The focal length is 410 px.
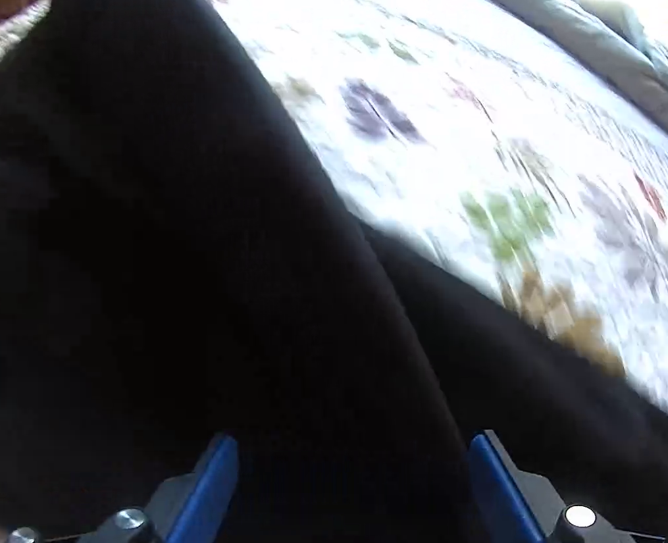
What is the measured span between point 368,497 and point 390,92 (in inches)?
12.34

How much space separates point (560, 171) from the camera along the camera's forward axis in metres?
0.334

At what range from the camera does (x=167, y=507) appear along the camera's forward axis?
74mm

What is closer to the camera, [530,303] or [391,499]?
[391,499]

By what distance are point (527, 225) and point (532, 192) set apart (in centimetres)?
4.5

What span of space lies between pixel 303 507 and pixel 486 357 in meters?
0.110

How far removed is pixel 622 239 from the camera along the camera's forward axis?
0.299m

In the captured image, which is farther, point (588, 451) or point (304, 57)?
point (304, 57)

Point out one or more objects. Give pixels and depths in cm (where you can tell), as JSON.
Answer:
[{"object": "black pants", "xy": [197, 291]}, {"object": "floral quilted bed", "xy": [519, 100], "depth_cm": 42.6}]

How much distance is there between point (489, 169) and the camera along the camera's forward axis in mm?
298

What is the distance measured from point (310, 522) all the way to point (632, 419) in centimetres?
20.1

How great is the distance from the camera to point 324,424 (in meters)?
0.149

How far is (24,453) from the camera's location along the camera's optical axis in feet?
0.384

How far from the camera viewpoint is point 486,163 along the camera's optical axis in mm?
302

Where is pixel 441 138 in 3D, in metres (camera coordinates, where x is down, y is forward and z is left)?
(-0.109, 0.305, -0.085)

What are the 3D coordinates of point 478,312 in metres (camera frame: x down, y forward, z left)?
(0.020, 0.195, -0.073)

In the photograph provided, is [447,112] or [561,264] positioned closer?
[561,264]

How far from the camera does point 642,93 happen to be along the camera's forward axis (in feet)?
2.105
